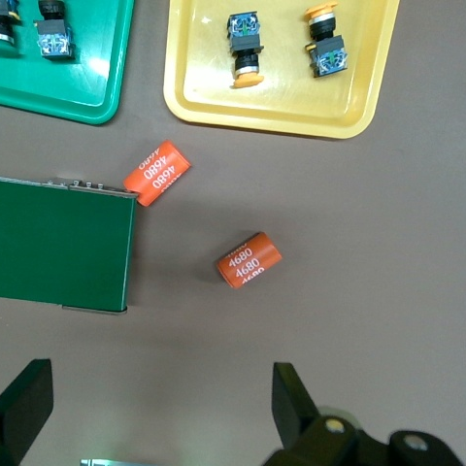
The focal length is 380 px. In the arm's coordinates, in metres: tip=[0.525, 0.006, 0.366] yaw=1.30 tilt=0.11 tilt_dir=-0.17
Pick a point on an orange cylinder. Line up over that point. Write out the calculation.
Orange cylinder: at (256, 254)
Where the gripper would land: (177, 216)
Error right in the image ≈ 0.107 m
Error up in the image ≈ -0.049 m
Image right, in the arm's axes = (cos(yaw), sin(yaw)) = (cos(1.30), sin(1.30)) = (0.267, 0.964)
Image up, in the arm's axes = (-sin(yaw), cos(yaw)) = (-0.964, 0.267)
Move = error right · image right + error up · image up = 0.107 · (0.267, 0.964) + (-0.049) · (-0.964, 0.267) = (0.076, 0.090) m
New position = tip + move = (0.525, 0.006) + (0.076, 0.090) = (0.601, 0.096) m
Distance to move = √(0.076² + 0.090²) = 0.118 m
Already lined up (within 0.02 m)? 0.118 ≥ 0.02, so no
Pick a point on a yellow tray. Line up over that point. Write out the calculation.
Yellow tray: at (334, 106)
Where the gripper would land: (177, 216)
Error right in the image ≈ 0.209 m
Error up in the image ≈ 0.146 m
Image right, in the arm's axes = (cos(yaw), sin(yaw)) = (cos(1.30), sin(1.30)) = (0.267, 0.964)
Image up, in the arm's axes = (-sin(yaw), cos(yaw)) = (-0.964, 0.267)
Move = error right · image right + error up · image up = 0.209 · (0.267, 0.964) + 0.146 · (-0.964, 0.267) = (-0.085, 0.240) m
New position = tip + move = (0.525, 0.006) + (-0.085, 0.240) = (0.440, 0.246) m
Distance to move = √((-0.085)² + 0.240²) = 0.255 m
Already lined up (within 0.02 m)? 0.255 ≥ 0.02, so no
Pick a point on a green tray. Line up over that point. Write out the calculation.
Green tray: at (79, 89)
Where the gripper would land: (177, 216)
Error right in the image ≈ -0.123 m
Error up in the image ≈ 0.168 m
Image right, in the arm's axes = (cos(yaw), sin(yaw)) = (cos(1.30), sin(1.30)) = (0.267, 0.964)
Image up, in the arm's axes = (-sin(yaw), cos(yaw)) = (-0.964, 0.267)
Move = error right · image right + error up · image up = -0.123 · (0.267, 0.964) + 0.168 · (-0.964, 0.267) = (-0.195, -0.074) m
New position = tip + move = (0.525, 0.006) + (-0.195, -0.074) = (0.330, -0.068) m
Distance to move = √((-0.195)² + (-0.074)²) = 0.209 m
Already lined up (within 0.02 m)? 0.209 ≥ 0.02, so no
